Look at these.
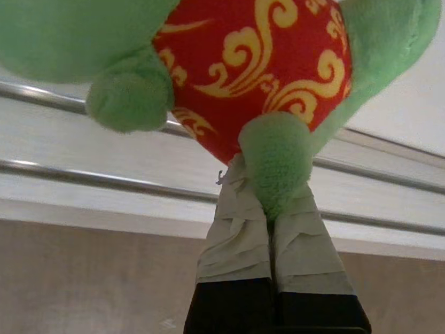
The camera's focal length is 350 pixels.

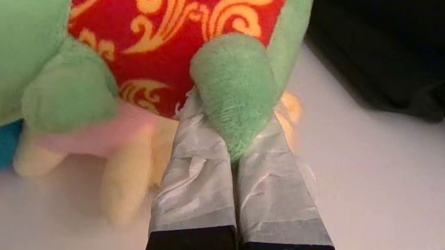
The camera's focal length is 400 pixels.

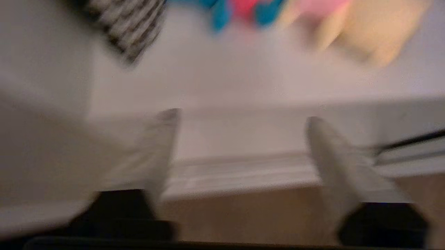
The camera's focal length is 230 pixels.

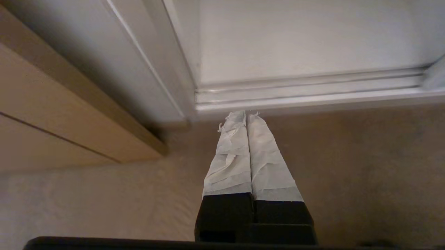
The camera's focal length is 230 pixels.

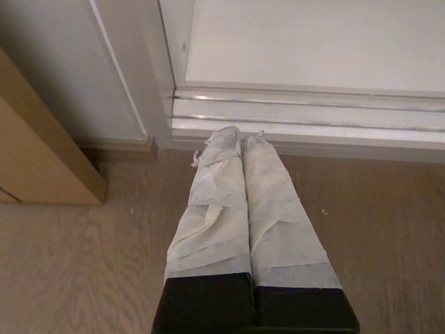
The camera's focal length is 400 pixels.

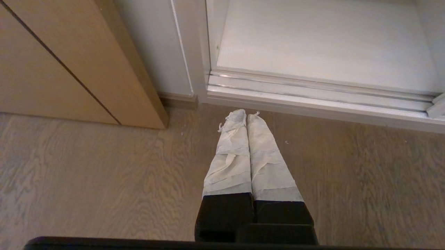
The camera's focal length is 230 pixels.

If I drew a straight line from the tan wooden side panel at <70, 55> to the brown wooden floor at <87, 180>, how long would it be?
About 17 inches
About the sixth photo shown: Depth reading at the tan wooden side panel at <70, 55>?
About 18 inches
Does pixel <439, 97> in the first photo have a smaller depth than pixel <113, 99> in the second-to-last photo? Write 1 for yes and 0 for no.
1
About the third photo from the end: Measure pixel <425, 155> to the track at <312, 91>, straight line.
About 16 inches
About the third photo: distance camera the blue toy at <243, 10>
About 12 inches
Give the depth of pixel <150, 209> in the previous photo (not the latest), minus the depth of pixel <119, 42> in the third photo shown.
18 inches
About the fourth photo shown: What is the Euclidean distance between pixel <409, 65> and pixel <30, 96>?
About 41 inches
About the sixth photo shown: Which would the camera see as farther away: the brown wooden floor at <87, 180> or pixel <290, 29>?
Pixel <290, 29>
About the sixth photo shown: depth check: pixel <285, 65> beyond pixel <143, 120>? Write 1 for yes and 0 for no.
1
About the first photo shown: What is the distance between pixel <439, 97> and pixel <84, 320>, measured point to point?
About 16 inches
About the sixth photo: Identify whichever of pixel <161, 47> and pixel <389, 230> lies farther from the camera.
Pixel <389, 230>
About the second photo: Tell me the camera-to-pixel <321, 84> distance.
About 18 inches
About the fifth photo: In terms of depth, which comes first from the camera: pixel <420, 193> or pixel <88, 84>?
Pixel <88, 84>
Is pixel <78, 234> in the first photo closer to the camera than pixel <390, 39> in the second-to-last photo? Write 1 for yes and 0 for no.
1
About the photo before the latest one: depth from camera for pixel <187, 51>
About 31 inches
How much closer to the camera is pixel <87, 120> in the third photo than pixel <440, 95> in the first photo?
2 inches
